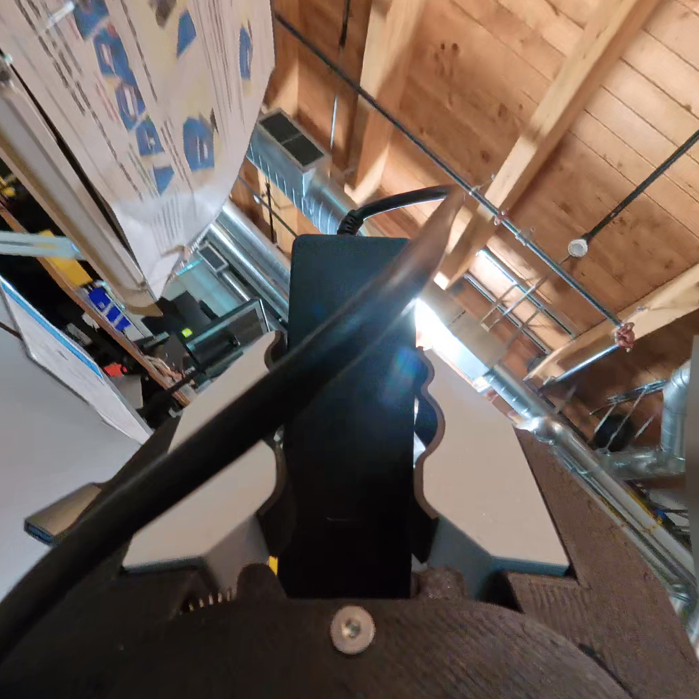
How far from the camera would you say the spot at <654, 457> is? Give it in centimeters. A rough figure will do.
Roughly 229 cm

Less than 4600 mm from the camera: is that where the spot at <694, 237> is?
Yes

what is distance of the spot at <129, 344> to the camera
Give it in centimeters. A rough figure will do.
Roughly 261 cm

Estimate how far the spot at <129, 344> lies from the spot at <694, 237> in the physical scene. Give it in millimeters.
Roughly 3619 mm

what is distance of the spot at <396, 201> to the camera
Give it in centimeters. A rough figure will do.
Roughly 15 cm

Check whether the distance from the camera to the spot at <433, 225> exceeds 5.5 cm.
Yes

